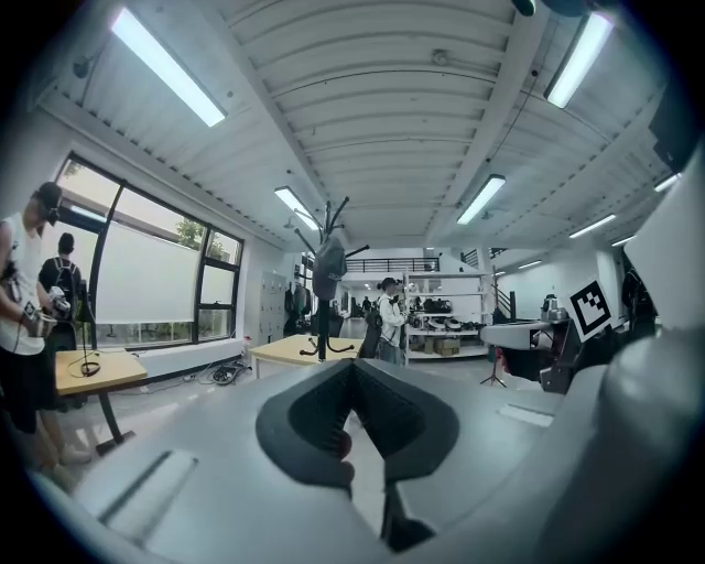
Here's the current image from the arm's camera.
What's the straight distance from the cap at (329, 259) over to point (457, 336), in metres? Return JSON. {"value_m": 3.59}
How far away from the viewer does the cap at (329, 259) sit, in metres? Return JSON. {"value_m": 0.62}
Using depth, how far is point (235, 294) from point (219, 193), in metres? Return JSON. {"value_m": 2.05}
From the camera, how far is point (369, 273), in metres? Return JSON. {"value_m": 6.02}
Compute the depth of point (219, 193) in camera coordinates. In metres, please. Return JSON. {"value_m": 2.08}
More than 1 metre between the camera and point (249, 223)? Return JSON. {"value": true}
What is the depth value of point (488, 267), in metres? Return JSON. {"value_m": 3.23}
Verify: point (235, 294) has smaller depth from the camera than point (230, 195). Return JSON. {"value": false}
